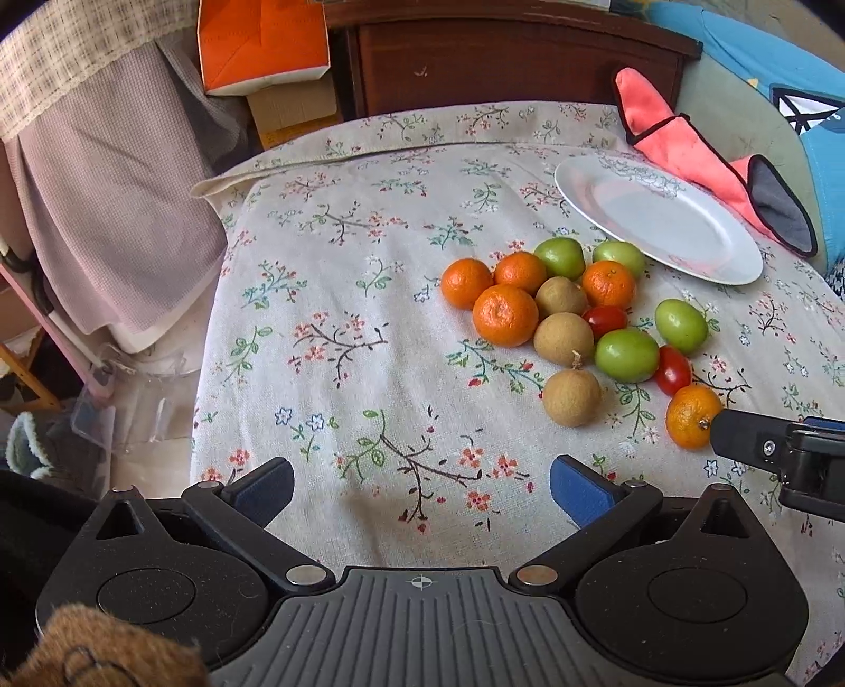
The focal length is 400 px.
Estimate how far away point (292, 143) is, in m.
0.36
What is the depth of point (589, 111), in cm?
38.3
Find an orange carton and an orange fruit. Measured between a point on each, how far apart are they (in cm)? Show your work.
Orange carton: pixel (238, 58), depth ≈ 34.0 cm
Orange fruit: pixel (506, 316), depth ≈ 19.1 cm
Gap across the image ≈ 45.1 cm
Depth gap = 34.0 − 19.1 = 14.9 cm
Straight-line distance = √(gap across the image² + depth gap²) = √(45.1² + 14.9²) = 47.5 cm
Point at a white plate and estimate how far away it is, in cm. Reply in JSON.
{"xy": [638, 203], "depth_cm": 29.6}
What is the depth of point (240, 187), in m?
0.36
